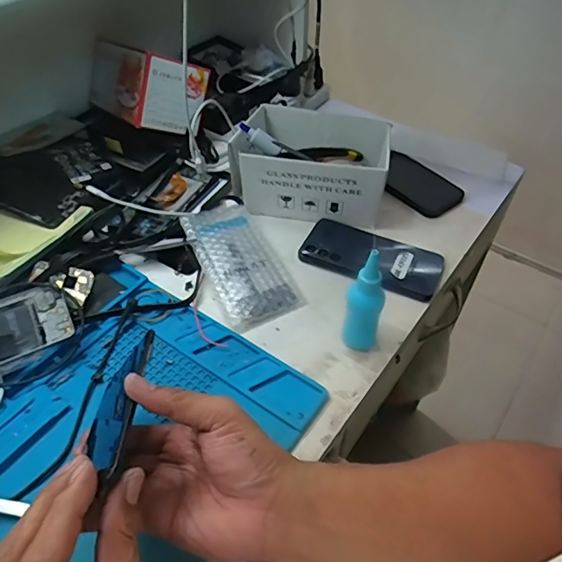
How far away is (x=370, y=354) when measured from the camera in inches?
19.53

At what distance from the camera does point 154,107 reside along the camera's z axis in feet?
2.13

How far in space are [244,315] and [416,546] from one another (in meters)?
0.27

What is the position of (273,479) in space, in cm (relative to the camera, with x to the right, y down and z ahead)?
(-0.5, 12.6, 30.7)

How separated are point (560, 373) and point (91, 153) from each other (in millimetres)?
1347

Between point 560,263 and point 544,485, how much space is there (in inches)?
56.82

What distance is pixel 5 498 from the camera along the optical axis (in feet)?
1.26

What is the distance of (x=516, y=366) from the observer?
1.39 m

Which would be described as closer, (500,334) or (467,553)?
(467,553)

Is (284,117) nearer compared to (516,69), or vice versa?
(284,117)

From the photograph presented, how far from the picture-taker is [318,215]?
62.2 centimetres

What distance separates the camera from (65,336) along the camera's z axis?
472 millimetres

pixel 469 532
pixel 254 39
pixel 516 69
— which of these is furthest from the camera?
pixel 516 69

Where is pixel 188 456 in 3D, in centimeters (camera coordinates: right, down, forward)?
(-6.7, 12.7, 34.9)

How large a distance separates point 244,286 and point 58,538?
0.34m

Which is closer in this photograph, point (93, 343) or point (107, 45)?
point (93, 343)

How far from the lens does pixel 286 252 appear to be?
1.970 ft

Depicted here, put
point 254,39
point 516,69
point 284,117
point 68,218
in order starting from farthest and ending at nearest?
point 516,69 > point 254,39 > point 284,117 > point 68,218

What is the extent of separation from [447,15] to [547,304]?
966 millimetres

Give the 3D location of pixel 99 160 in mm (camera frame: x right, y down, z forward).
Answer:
(-247, -164, 655)

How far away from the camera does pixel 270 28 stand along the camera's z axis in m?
0.81

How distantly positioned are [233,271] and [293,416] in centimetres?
18.6

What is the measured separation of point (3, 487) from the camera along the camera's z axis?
15.38 inches
